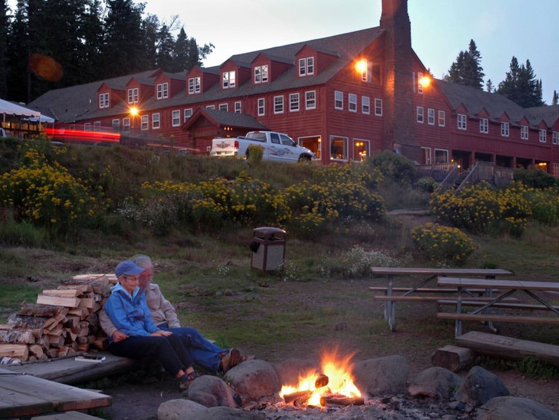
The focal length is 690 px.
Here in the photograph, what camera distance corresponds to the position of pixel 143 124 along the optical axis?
164 feet

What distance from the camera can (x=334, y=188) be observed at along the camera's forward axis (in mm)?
22043

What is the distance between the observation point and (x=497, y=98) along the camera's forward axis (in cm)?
6030

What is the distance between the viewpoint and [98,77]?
231 ft

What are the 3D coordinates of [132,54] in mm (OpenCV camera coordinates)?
(-15784, -16621, 73286)

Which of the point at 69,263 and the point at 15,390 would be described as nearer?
the point at 15,390

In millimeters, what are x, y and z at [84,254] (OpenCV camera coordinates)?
(-4479, 1030, 15689)

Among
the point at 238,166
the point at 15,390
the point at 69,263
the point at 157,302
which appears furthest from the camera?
the point at 238,166

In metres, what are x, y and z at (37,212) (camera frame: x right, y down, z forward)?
(-5.92, 0.07, 16.72)

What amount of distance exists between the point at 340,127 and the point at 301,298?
2899 centimetres

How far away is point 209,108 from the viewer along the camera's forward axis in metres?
40.9

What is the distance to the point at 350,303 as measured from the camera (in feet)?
39.2

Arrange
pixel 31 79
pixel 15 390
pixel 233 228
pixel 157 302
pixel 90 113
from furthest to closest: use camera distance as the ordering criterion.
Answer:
pixel 31 79
pixel 90 113
pixel 233 228
pixel 157 302
pixel 15 390

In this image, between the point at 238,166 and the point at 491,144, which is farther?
the point at 491,144

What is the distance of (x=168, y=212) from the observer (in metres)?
19.4

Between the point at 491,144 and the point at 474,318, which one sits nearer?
the point at 474,318

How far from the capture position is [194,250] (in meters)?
17.4

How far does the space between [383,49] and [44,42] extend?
37.6 m

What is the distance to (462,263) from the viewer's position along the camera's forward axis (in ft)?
55.4

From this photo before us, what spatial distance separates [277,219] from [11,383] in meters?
16.2

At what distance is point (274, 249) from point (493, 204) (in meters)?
12.7

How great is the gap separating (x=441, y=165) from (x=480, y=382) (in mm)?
28228

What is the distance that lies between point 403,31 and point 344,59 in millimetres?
4371
